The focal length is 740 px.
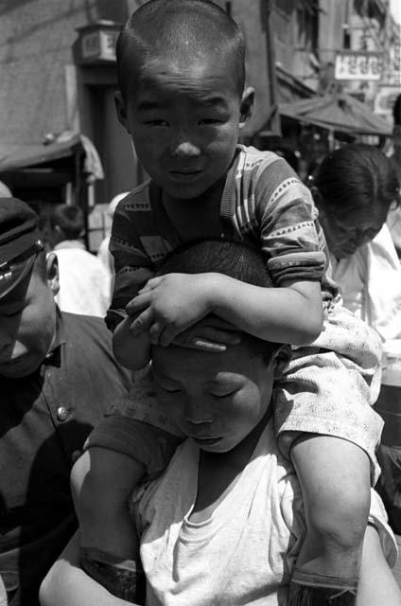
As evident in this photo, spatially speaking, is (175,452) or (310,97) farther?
(310,97)

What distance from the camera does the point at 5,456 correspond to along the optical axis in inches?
88.6

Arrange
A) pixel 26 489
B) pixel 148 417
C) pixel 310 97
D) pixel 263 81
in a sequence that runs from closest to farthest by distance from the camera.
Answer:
pixel 148 417, pixel 26 489, pixel 263 81, pixel 310 97

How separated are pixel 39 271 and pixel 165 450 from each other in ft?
2.48

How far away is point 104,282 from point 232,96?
2876mm

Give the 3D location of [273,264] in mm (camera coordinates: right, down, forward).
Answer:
(164, -86, 1647)

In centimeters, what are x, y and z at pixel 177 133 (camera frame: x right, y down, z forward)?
(-5, -38, 166)

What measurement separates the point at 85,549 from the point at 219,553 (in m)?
0.36

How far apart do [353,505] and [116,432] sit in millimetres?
603

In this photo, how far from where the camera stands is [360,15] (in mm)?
27484

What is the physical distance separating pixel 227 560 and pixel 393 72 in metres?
29.7

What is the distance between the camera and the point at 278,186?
1.74m

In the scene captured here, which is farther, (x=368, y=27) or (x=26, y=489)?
(x=368, y=27)

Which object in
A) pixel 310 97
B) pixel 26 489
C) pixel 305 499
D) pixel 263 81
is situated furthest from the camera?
pixel 310 97

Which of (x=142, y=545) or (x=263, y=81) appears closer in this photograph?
(x=142, y=545)

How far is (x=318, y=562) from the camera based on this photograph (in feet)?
4.98

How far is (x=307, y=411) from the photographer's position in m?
1.65

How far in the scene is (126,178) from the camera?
13805mm

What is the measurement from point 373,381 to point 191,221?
61cm

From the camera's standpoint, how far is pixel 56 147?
10531 millimetres

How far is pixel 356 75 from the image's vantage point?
18.7 meters

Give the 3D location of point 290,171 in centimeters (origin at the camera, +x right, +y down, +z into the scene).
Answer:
(22, -32, 180)

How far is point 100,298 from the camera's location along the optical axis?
172 inches
